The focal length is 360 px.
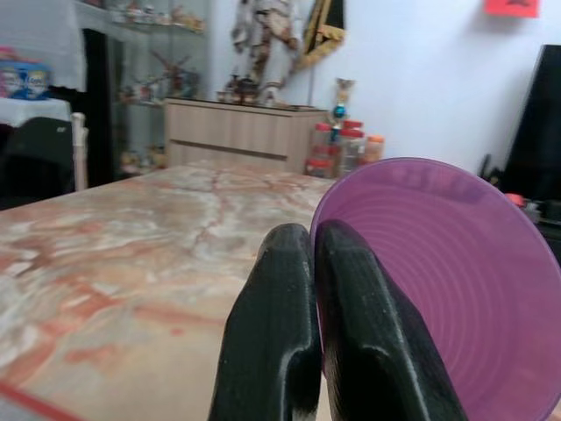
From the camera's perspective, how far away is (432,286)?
134 mm

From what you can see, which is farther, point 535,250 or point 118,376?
point 118,376

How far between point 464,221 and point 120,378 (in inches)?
11.08

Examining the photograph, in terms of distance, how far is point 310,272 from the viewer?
0.072 m

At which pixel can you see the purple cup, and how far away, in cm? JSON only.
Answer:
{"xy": [429, 281], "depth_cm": 13.5}

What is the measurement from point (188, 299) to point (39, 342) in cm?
13.8

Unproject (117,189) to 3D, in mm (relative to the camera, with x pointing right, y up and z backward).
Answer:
(-349, 49, -751)

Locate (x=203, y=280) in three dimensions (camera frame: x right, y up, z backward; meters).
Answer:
(-0.096, -0.084, -0.434)

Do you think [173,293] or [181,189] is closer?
[173,293]

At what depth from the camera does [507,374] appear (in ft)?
0.345

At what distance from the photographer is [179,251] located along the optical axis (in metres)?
0.501

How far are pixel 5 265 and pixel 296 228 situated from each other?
468 mm

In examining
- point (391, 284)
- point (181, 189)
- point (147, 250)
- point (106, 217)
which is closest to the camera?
point (391, 284)

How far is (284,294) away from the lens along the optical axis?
0.211 ft

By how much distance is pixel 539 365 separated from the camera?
98 mm

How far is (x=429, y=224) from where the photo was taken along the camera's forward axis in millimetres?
131

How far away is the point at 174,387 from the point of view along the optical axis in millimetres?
279
